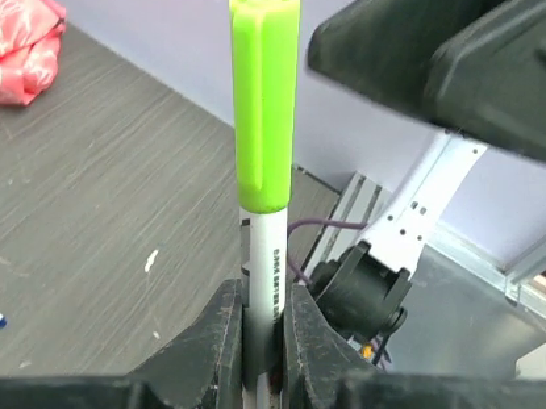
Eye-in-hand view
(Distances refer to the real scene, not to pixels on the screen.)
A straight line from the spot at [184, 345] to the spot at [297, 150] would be 0.75 meters long.
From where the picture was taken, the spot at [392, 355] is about 0.62 meters away.
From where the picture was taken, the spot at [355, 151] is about 0.80 meters away.
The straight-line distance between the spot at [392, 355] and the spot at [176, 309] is 0.27 meters.
